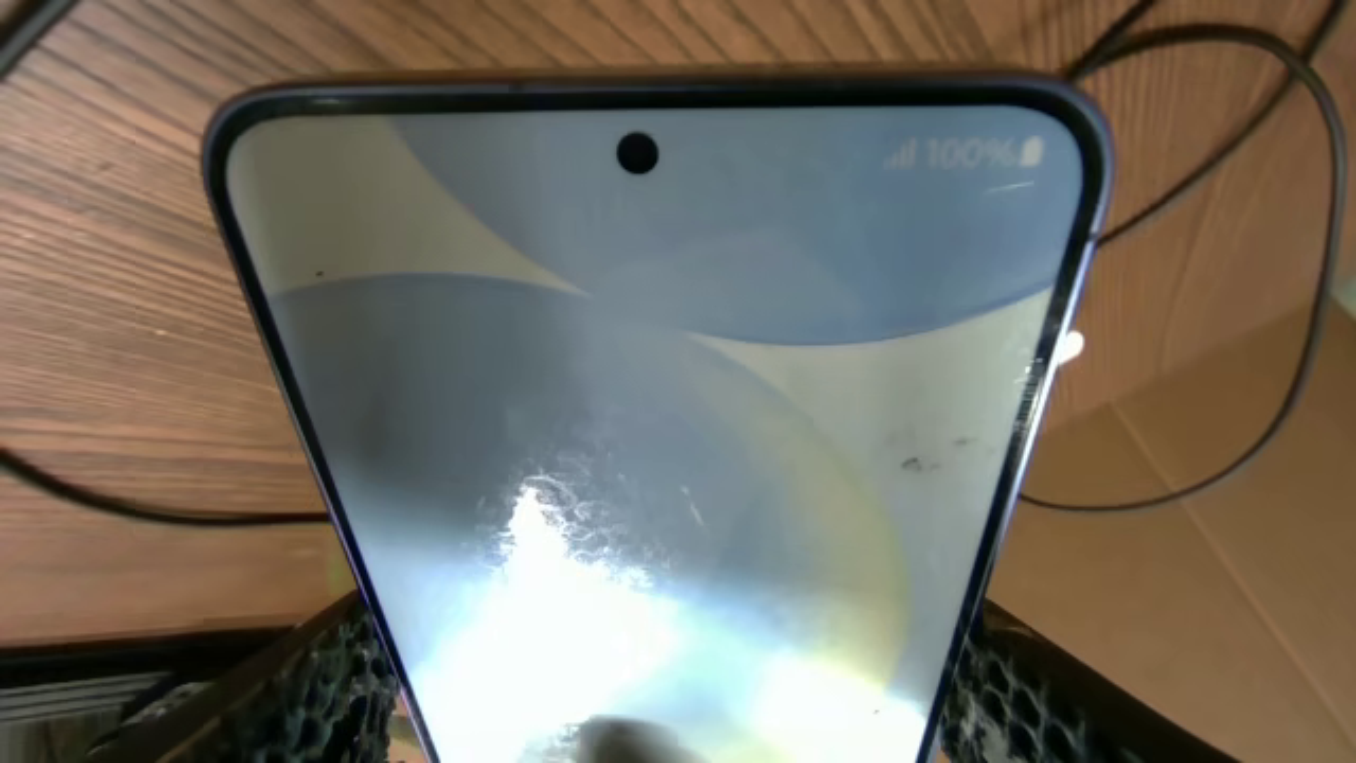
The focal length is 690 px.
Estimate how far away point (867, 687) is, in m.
0.089
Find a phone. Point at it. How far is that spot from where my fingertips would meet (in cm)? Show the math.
Where the fingertips would meet: at (672, 626), depth ≈ 9.5 cm
Phone: at (662, 306), depth ≈ 6.3 cm
Ahead = object depth - fingertip depth = 6.3 - 9.5 = -3.2 cm
Right of the fingertips ≈ -0.1 cm
Down from the fingertips ≈ -4.1 cm
Distance = √(ahead² + right² + down²) = √((-3.2)² + (-0.1)² + (-4.1)²) = 5.2 cm
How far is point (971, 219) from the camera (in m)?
0.058
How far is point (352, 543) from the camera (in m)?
0.080
